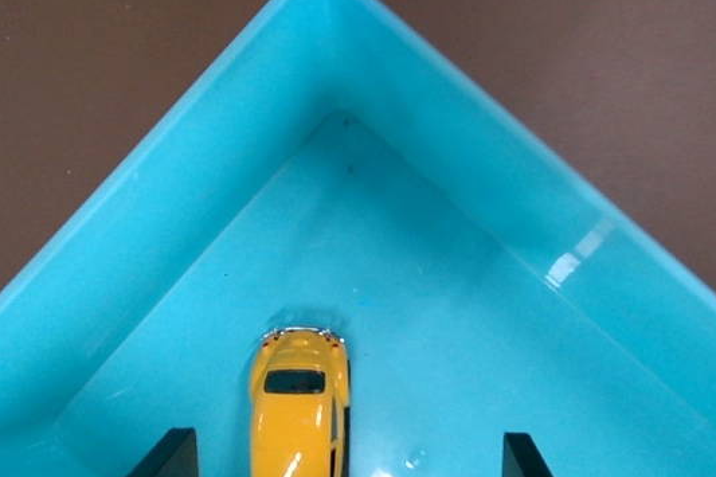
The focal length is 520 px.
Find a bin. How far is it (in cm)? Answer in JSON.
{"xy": [198, 186], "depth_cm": 20.8}
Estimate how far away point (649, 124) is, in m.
0.27
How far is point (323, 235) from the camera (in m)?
0.27
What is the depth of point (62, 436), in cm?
25.1
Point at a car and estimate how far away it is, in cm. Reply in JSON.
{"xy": [298, 444], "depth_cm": 22.6}
